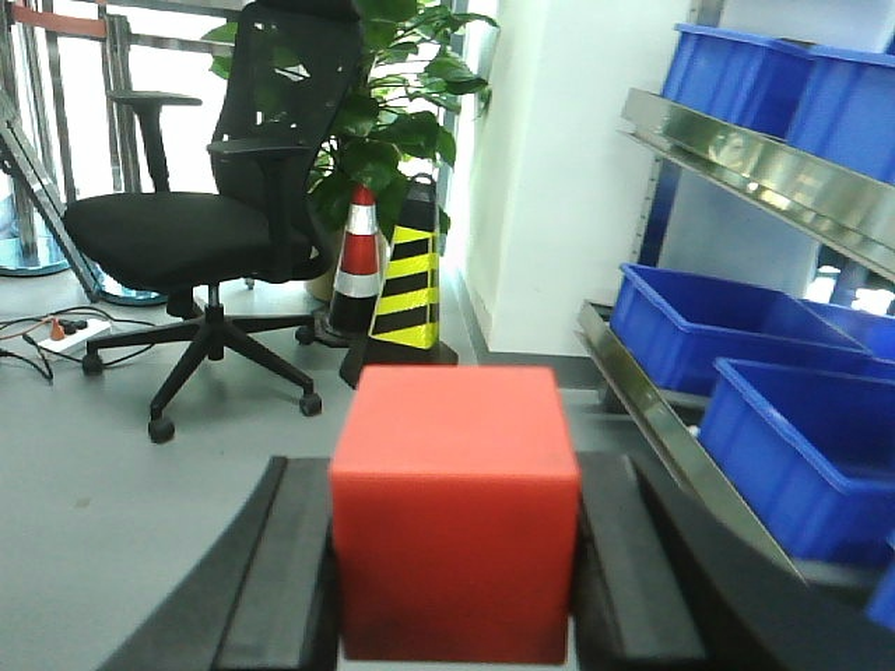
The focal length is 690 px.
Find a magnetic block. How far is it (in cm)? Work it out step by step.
Pixel: (455, 478)
Edges: (334, 511), (575, 516)
Span in pixels = √((575 − 334)² + (516 − 511)²) = 241 px
Real span ≈ 3.0 cm
Depth = focal length × real span / span in pixels = 690 × 3.0 / 241 = 8.6 cm
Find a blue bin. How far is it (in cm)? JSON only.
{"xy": [785, 469], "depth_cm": 108.0}
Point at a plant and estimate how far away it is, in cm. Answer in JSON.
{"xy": [411, 77], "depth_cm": 235.7}
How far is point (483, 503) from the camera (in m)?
0.086
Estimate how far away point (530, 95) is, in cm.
173.3
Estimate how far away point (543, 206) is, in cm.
183.9
